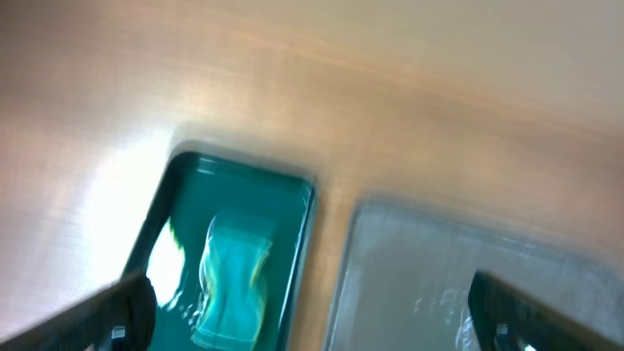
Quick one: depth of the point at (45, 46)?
430 mm.
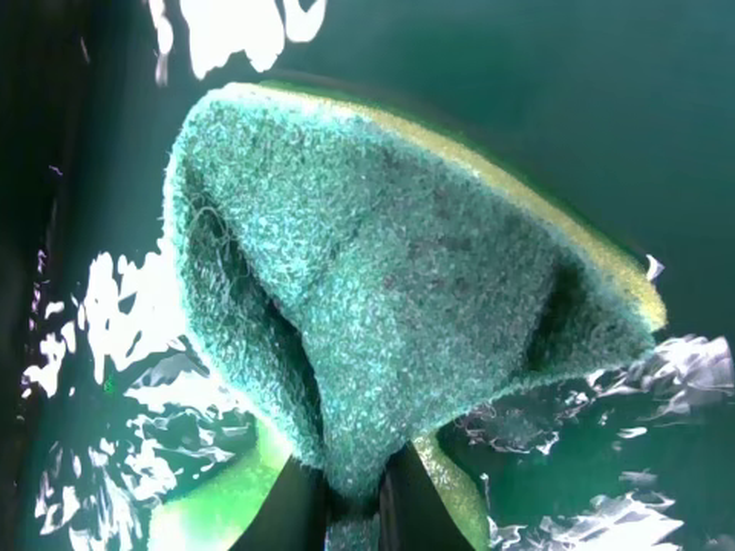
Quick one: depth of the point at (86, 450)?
116 mm.
